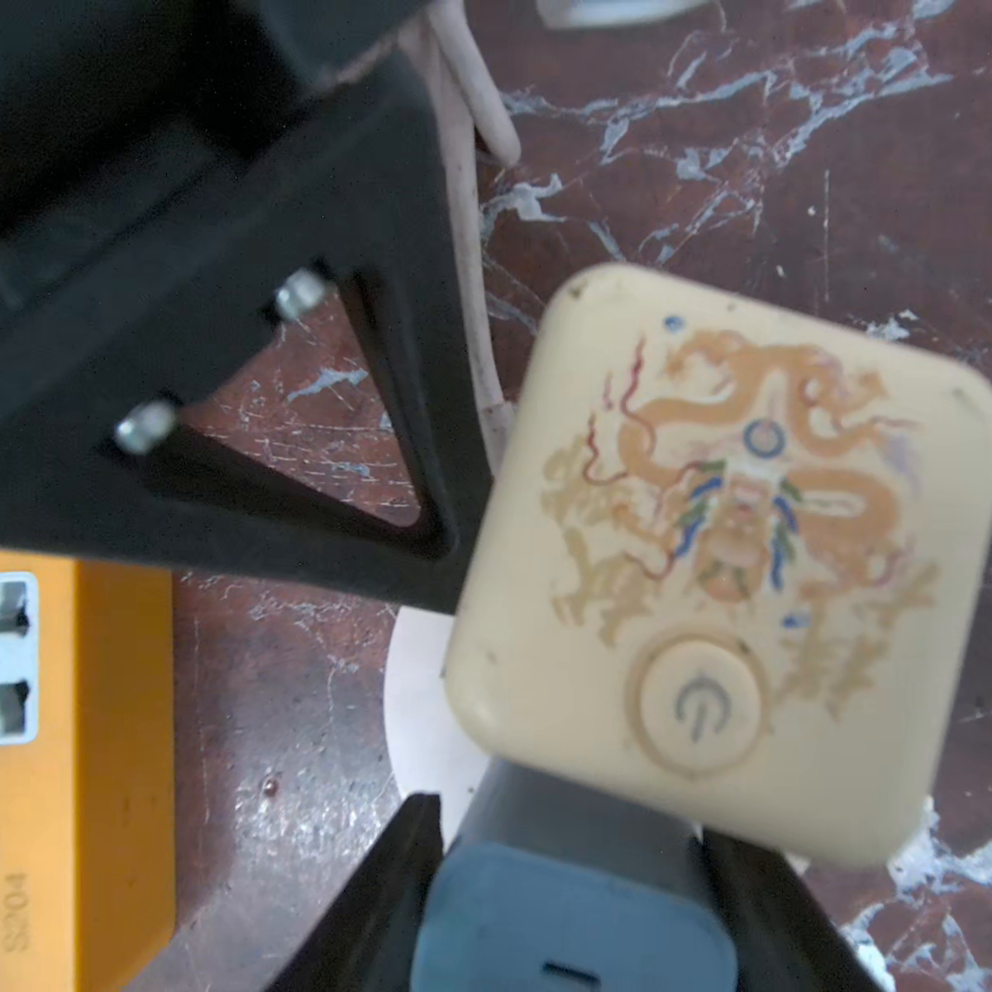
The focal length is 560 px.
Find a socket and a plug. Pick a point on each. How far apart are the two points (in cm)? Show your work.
Socket: pixel (108, 745), depth ≈ 12.7 cm
Plug: pixel (565, 928), depth ≈ 6.9 cm
Offset in the image plane ≈ 10.5 cm
Depth offset = 12.7 − 6.9 = 5.8 cm
Distance = √(offset in the image plane² + depth offset²) = √(10.5² + 5.8²) = 12.0 cm
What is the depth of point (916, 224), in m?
0.159
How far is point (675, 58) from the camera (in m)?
0.160
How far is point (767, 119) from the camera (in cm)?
15.9
